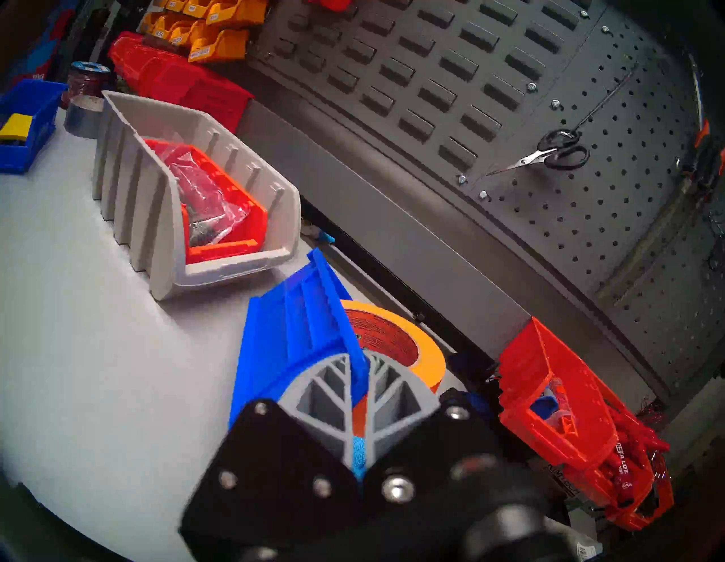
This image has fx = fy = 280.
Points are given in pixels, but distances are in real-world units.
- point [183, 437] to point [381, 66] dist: 50.1 cm.
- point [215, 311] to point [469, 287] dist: 31.4 cm.
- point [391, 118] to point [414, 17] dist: 15.9 cm.
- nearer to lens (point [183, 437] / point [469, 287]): Point [183, 437].
